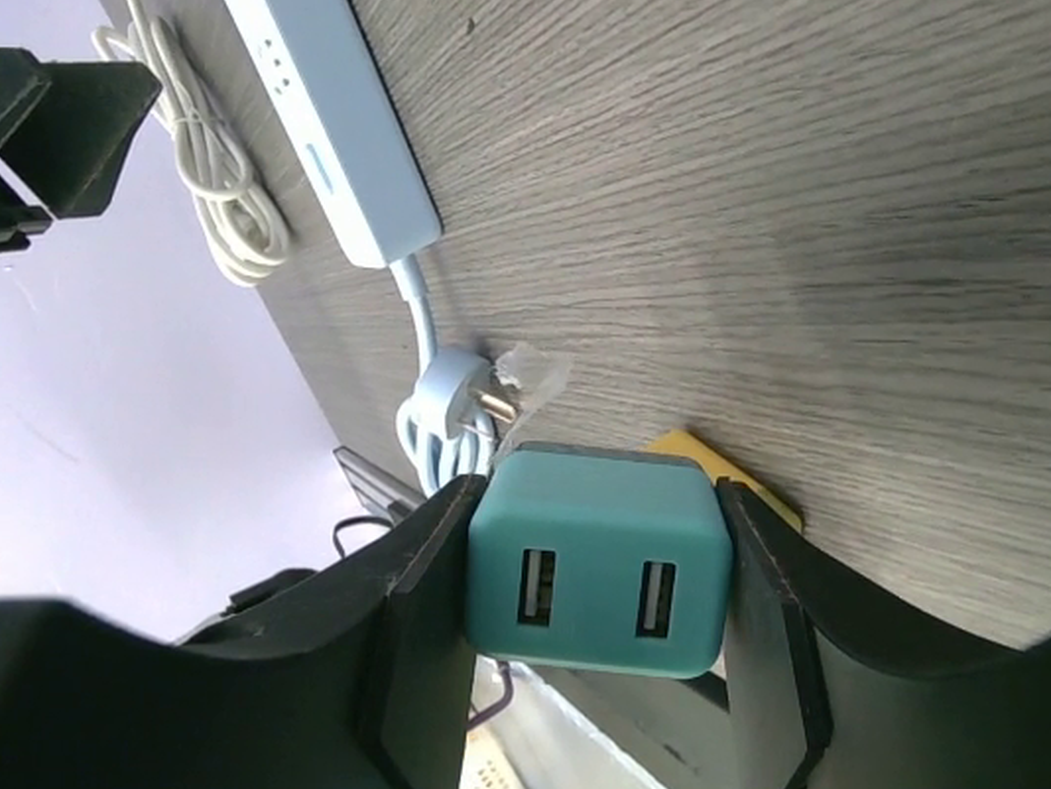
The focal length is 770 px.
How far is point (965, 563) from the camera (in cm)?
15.1
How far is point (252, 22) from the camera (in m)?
0.25
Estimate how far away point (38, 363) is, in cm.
69.5
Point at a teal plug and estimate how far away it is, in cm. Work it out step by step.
Location: (601, 551)
Opposite edges: (469, 547), (730, 572)
Size in pixels = sqrt((730 - 469)^2 + (572 - 547)^2) = 262 px
Real size ≈ 3.8 cm
Distance = focal length * real size / size in pixels = 770 * 3.8 / 262 = 11.2 cm
